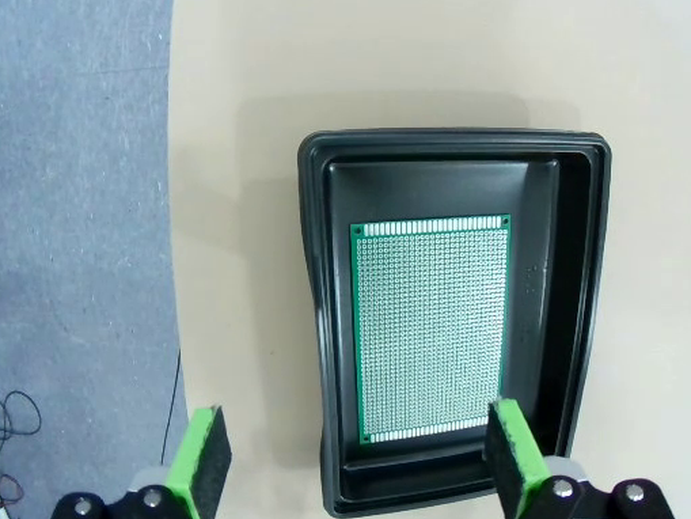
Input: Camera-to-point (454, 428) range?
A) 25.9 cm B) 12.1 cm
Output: A
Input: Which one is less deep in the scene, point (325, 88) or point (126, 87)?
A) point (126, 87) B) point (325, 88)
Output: B
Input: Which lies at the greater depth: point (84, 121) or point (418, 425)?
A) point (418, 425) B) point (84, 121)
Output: B
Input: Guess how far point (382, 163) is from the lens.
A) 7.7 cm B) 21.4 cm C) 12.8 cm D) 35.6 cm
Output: B
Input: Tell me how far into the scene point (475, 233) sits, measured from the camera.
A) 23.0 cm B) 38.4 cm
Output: A
